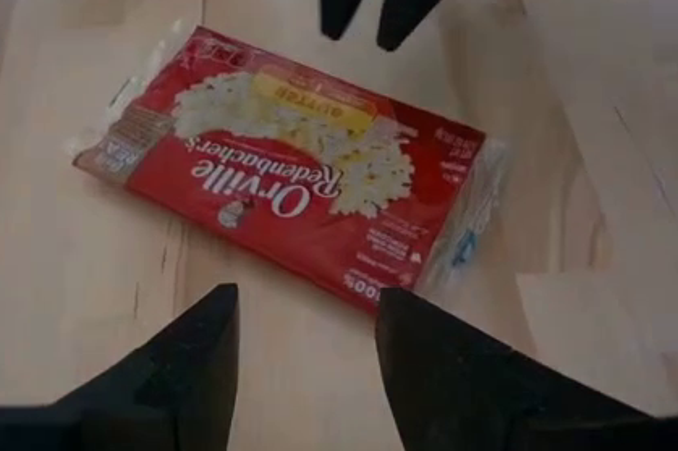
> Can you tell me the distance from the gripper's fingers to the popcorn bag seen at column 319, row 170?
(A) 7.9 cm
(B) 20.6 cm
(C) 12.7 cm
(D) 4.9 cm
(C)
